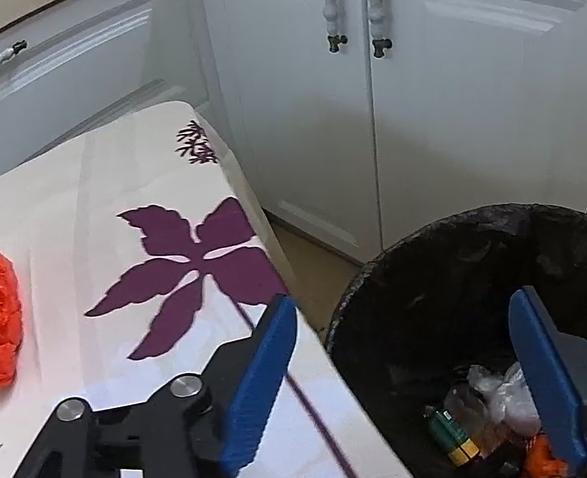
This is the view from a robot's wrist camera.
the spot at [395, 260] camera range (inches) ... 11.7
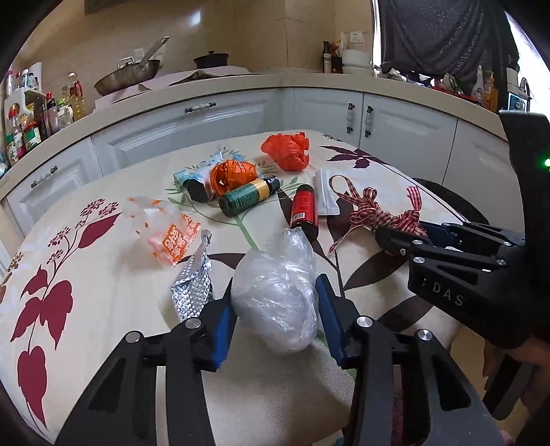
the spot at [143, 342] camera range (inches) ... 2.4
